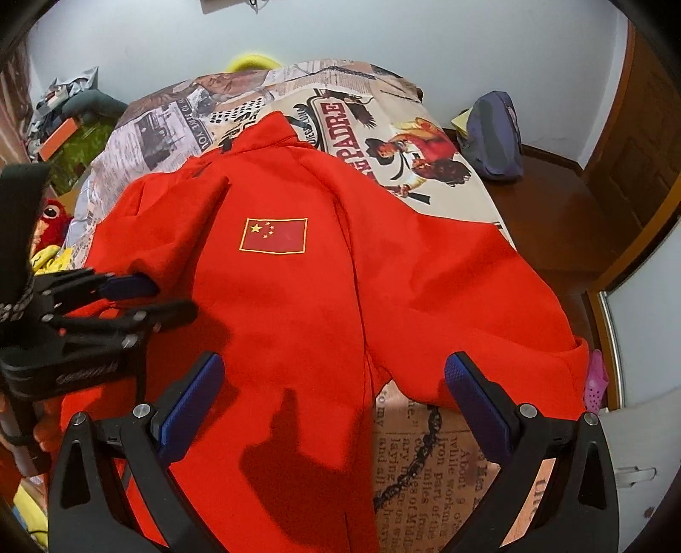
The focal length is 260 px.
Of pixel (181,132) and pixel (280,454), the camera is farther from pixel (181,132).
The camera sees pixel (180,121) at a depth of 398 mm.
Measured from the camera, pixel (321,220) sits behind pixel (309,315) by 40 mm.
